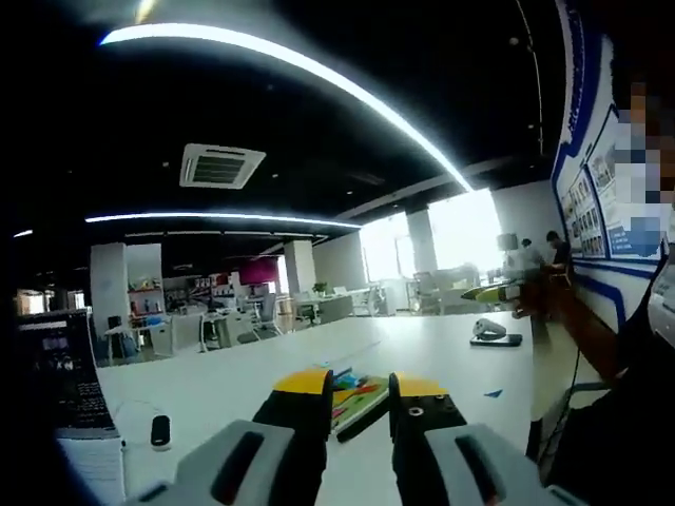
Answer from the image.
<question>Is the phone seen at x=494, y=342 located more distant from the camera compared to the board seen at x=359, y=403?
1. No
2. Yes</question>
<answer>2. Yes</answer>
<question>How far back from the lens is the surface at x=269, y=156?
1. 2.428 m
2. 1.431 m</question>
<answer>1. 2.428 m</answer>
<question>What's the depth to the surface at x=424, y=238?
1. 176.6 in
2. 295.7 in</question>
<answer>1. 176.6 in</answer>
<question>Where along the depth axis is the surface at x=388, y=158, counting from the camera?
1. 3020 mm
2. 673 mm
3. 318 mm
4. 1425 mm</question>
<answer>1. 3020 mm</answer>
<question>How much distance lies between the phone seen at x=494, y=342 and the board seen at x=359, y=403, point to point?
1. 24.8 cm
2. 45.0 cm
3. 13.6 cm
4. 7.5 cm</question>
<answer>2. 45.0 cm</answer>
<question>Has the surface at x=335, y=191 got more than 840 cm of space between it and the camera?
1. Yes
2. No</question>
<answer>2. No</answer>
